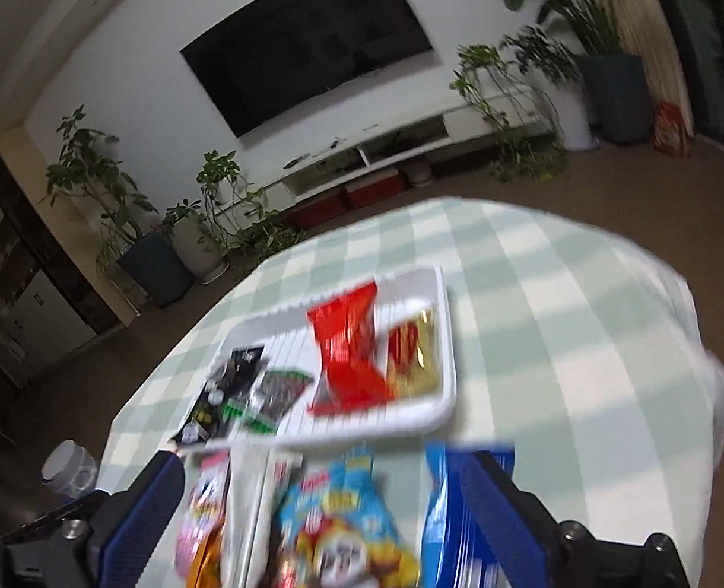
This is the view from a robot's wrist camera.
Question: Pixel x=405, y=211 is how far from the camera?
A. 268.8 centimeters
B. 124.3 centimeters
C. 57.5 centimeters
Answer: C. 57.5 centimeters

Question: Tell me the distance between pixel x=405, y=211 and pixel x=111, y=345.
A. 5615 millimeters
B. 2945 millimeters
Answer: B. 2945 millimeters

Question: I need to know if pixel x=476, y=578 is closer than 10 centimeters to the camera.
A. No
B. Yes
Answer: A. No

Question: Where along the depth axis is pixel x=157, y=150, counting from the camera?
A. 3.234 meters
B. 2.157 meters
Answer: B. 2.157 meters

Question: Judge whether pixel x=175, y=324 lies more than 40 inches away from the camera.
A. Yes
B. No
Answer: A. Yes

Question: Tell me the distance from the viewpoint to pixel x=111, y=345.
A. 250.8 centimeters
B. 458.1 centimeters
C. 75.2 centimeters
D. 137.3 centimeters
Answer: A. 250.8 centimeters

